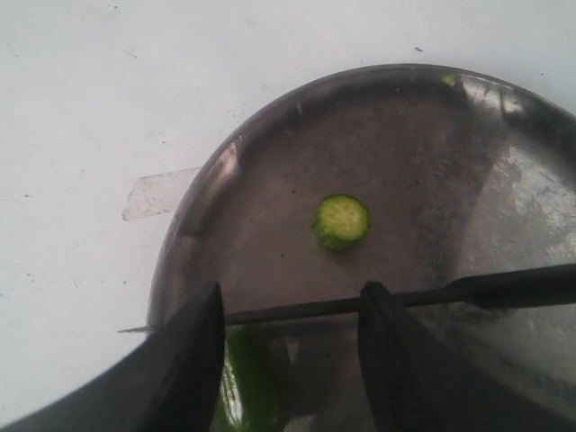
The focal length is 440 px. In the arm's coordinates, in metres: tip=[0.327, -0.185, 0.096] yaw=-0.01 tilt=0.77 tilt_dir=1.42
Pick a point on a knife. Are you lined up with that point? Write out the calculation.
Knife: at (329, 309)
Where the gripper would land if it went straight down: (268, 338)
Offset right in the image: about 0.028 m
Offset up in the image: about 0.012 m
Image right, in the arm's axes = (cos(yaw), sin(yaw)) = (cos(-0.01), sin(-0.01)) = (1.000, -0.010)
Image up, in the arm's axes = (-sin(yaw), cos(yaw)) = (0.010, 1.000)
Move = offset right * image right + offset up * image up = 0.028 * (1.000, -0.010) + 0.012 * (0.010, 1.000) = (0.028, 0.012) m
Goal = tip + move = (0.327, -0.185) + (0.028, 0.012) = (0.355, -0.173) m
Length of the move = sqrt(0.028^2 + 0.012^2) = 0.030 m
Lined up (within 0.02 m)? 0.030 >= 0.02, so no
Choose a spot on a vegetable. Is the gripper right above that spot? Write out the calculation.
Vegetable: at (247, 382)
Where the gripper would land if it went straight down: (268, 338)
Offset right in the image: about -0.008 m
Offset up in the image: about -0.017 m
Image right, in the arm's axes = (cos(yaw), sin(yaw)) = (cos(-0.01), sin(-0.01)) = (1.000, -0.010)
Image up, in the arm's axes = (-sin(yaw), cos(yaw)) = (0.010, 1.000)
Move = offset right * image right + offset up * image up = -0.008 * (1.000, -0.010) + (-0.017) * (0.010, 1.000) = (-0.008, -0.017) m
Goal = tip + move = (0.327, -0.185) + (-0.008, -0.017) = (0.319, -0.202) m
Length of the move = sqrt((-0.008)^2 + (-0.017)^2) = 0.019 m
Lined up (within 0.02 m)? 0.019 < 0.02, so yes
